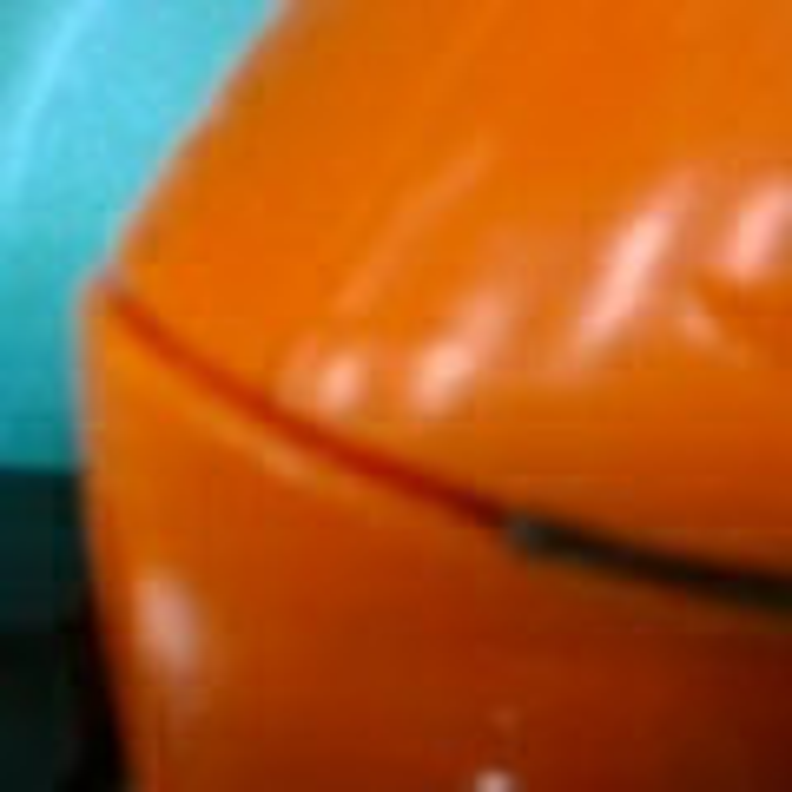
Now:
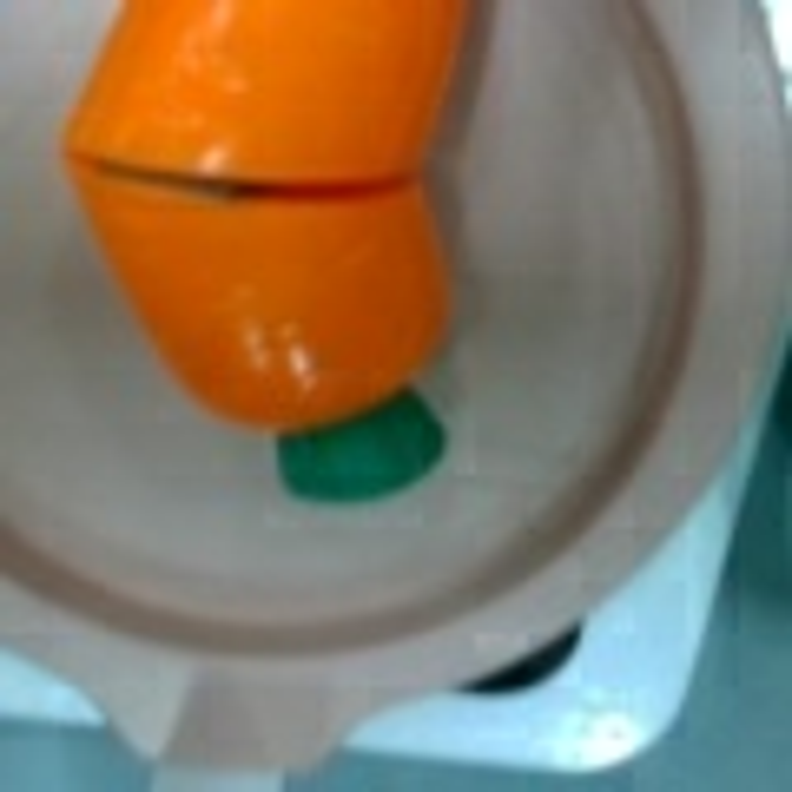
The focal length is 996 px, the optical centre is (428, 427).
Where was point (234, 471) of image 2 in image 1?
out of view
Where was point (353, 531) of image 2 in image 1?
out of view
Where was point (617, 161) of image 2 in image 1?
out of view
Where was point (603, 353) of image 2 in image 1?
out of view
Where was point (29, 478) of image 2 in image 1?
out of view
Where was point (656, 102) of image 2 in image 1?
out of view
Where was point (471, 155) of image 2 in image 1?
out of view
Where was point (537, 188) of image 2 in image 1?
out of view
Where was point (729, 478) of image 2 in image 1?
out of view
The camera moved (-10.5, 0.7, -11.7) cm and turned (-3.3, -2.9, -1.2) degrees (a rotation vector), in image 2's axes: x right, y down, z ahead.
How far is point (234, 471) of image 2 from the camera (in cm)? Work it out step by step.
Match in image 1: out of view, so can't triangulate
Estimated depth ≈ 14.6 cm
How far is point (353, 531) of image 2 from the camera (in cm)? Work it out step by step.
Match in image 1: out of view, so can't triangulate
Estimated depth ≈ 14.9 cm
